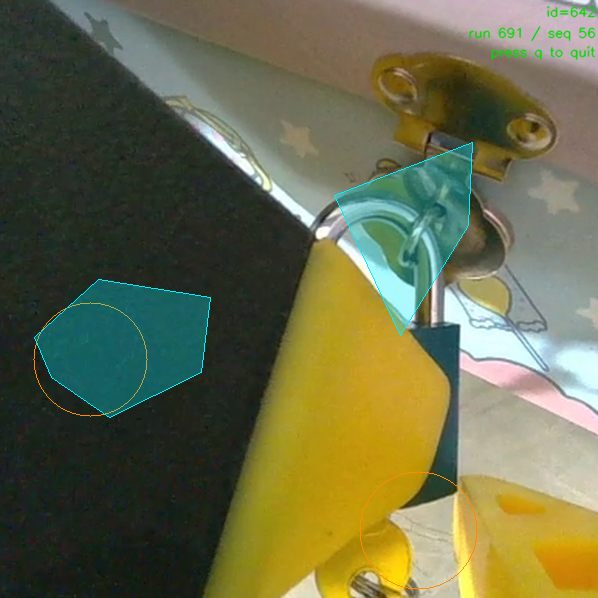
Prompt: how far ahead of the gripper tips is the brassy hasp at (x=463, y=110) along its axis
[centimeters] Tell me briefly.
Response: 0.8 cm more.

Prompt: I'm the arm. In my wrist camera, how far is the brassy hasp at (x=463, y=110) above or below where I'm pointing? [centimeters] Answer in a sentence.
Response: It's 5.8 cm up.

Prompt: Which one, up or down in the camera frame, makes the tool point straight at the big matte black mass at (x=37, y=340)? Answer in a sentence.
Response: The answer is up.

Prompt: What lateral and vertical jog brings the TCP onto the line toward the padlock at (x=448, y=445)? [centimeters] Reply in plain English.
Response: Needs 1.1 cm right and 1.4 cm up to point at the padlock at (x=448, y=445).

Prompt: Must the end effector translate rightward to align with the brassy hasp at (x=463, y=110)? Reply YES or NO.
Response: YES

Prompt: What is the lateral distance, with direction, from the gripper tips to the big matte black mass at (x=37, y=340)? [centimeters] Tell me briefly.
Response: Around 2.4 cm left.

